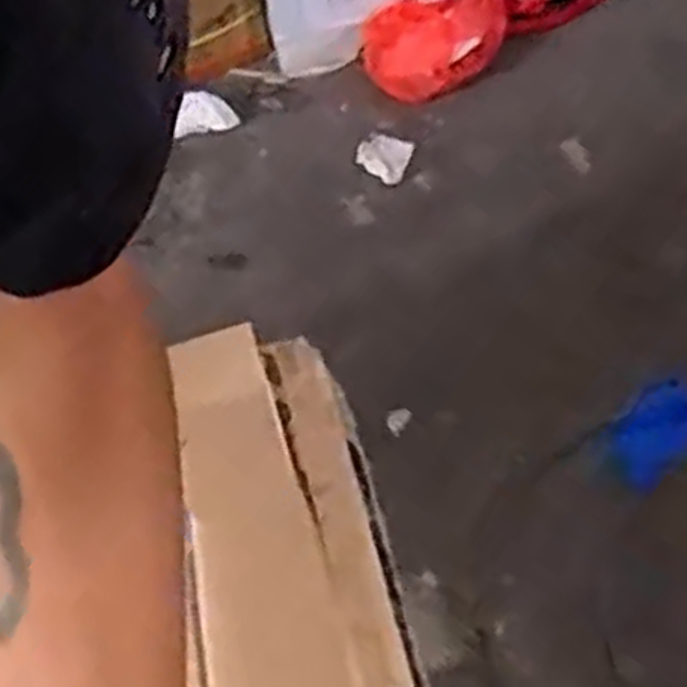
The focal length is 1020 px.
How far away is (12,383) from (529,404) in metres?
1.17

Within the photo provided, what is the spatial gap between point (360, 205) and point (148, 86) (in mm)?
1251

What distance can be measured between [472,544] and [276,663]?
3.075 ft

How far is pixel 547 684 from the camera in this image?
127.8cm

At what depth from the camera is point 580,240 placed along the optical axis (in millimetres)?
1504

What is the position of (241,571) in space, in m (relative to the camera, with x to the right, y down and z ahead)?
(-0.045, 0.100, 0.475)

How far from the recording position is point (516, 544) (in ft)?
4.48

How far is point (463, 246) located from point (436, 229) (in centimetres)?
5.0

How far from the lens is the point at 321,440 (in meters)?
0.50

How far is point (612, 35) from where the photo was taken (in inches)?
65.48

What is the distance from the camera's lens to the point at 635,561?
1.33m

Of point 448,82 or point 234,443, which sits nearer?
point 234,443

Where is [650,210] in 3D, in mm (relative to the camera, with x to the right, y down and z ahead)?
(465, -204, 1530)

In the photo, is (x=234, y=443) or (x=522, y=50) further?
(x=522, y=50)

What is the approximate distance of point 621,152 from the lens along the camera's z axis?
1.58 m

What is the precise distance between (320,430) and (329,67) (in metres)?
1.21

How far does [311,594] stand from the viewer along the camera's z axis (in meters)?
0.47

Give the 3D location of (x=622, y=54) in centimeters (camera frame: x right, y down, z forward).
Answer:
(46.6, -48.2, 165.3)

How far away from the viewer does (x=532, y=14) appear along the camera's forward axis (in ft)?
5.21

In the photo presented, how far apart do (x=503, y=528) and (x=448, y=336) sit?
0.28 m
